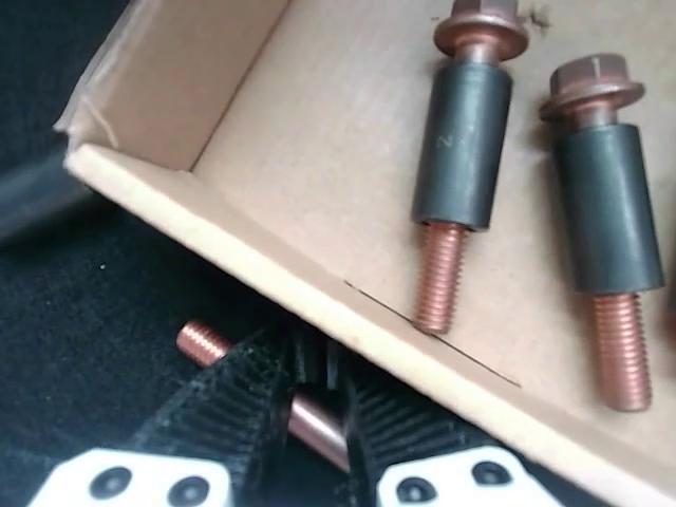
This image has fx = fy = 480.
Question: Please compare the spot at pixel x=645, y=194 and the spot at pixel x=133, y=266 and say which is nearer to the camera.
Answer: The spot at pixel x=645, y=194

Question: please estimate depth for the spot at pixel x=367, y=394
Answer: 0.098 m

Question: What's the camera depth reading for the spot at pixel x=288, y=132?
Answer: 0.130 m

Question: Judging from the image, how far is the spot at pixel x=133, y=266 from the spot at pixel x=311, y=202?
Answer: 0.053 m

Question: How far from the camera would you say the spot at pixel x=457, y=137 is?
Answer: 0.109 m

